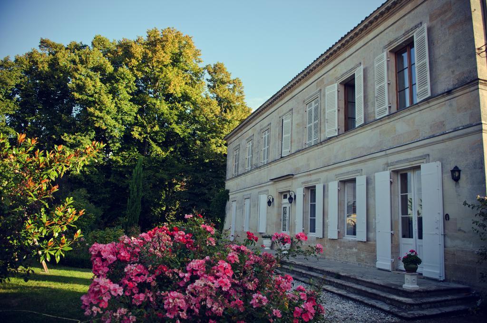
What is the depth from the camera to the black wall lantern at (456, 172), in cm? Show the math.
Edge pixels: (455, 165), (455, 182)
Real size parallel to the image plane ≈ 33.2 cm
Size in pixels = 182 - 165 = 17 px
Focal length ≈ 340 px
Distance from the camera = focal length * real size / size in pixels = 340 * 33.2 / 17 = 664.0 cm
